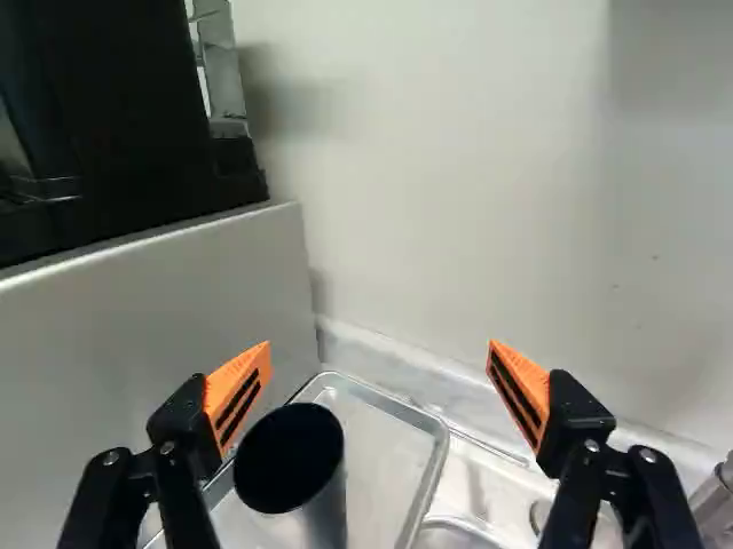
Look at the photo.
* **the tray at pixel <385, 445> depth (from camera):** 0.40 m
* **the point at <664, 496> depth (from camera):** 0.08 m
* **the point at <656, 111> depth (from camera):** 0.22 m
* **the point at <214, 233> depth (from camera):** 0.26 m
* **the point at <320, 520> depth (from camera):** 0.21 m
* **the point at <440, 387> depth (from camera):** 0.42 m
